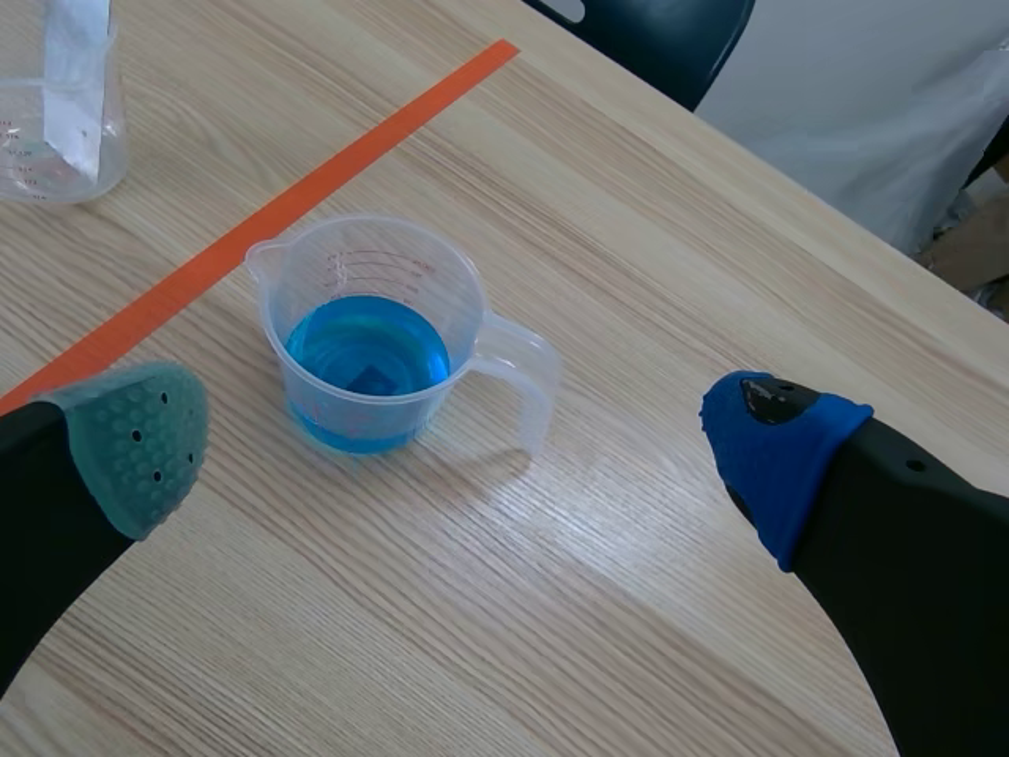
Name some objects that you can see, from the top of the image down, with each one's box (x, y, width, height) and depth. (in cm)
clear plastic measuring cup: [0, 0, 128, 202], 31.9 cm
dark green chair: [525, 0, 229, 110], 60.7 cm
white paper strip: [43, 0, 67, 180], 29.3 cm
orange tape strip: [0, 41, 519, 374], 30.1 cm
cardboard box: [919, 192, 90, 100], 142.3 cm
clear plastic measuring cup: [246, 216, 315, 238], 28.2 cm

